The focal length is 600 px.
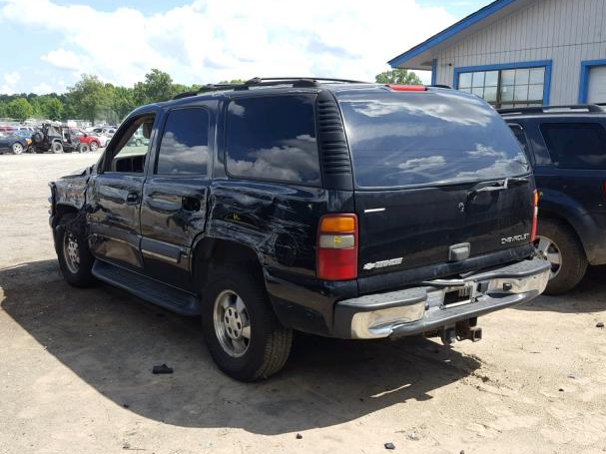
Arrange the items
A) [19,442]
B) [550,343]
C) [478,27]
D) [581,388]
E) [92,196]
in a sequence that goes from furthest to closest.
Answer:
[478,27], [92,196], [550,343], [581,388], [19,442]

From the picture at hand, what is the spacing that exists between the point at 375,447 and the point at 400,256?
42.5 inches

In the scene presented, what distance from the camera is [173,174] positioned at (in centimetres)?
469

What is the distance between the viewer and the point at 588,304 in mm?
5882

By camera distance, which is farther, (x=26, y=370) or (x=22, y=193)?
(x=22, y=193)

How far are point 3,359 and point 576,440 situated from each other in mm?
4024

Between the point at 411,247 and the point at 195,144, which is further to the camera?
the point at 195,144

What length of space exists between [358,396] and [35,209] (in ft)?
35.3

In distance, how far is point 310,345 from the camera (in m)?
4.85

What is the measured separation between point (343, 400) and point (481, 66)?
43.8 ft

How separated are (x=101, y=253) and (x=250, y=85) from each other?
2.45 m

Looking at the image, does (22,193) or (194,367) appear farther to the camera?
(22,193)

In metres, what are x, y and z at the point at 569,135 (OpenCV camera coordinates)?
(2.66, -0.92, 6.01)

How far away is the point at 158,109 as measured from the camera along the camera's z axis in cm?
506

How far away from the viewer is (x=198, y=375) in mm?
4304

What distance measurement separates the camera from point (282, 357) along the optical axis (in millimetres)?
3983

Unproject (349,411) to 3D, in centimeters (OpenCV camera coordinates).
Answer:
(29, 115, 376)

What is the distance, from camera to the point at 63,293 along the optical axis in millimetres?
6402

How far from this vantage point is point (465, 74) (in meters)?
15.9

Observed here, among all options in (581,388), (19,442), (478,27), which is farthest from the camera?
(478,27)

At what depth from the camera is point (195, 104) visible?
462cm

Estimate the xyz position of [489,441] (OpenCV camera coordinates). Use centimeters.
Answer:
(105, 120, 339)

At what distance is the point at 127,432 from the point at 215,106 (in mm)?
2277
